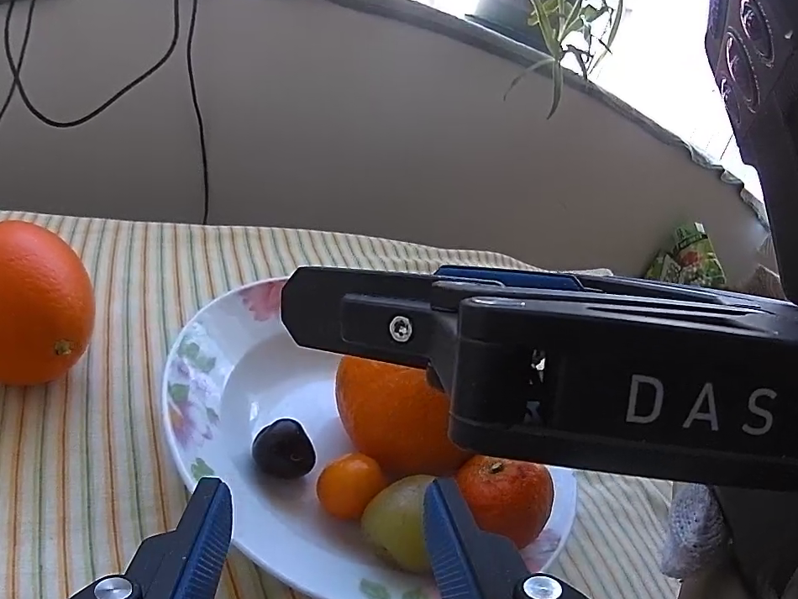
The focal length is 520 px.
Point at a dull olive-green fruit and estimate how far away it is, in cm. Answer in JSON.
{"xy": [391, 521], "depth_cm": 15.8}
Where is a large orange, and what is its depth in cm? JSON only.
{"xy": [18, 290], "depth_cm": 16.3}
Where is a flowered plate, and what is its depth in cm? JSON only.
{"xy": [237, 373], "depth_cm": 21.3}
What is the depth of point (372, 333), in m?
0.107
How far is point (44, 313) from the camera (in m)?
0.169
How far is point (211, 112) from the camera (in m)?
0.450
